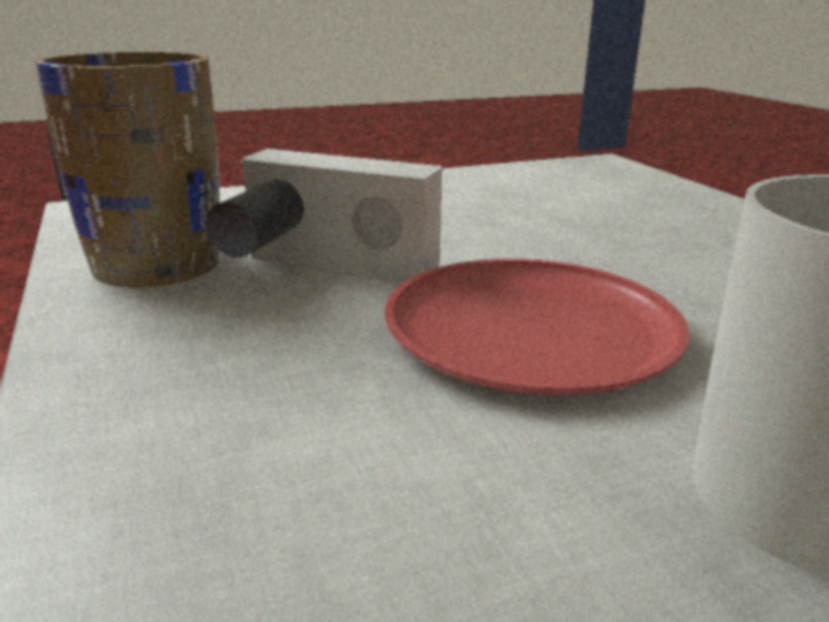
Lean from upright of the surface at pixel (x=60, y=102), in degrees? 1
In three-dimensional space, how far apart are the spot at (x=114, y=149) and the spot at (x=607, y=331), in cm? 25.8
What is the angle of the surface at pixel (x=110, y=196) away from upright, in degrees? 3
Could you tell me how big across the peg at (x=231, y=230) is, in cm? 3.1
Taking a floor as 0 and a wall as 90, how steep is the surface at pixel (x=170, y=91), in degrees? 90
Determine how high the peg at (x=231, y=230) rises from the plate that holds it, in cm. 4.9
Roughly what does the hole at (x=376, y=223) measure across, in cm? 3.1
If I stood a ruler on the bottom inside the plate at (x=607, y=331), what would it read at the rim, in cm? 0.8
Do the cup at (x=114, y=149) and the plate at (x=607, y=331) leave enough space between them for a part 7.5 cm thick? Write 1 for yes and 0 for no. 1
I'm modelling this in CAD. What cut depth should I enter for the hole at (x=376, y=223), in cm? 1.1
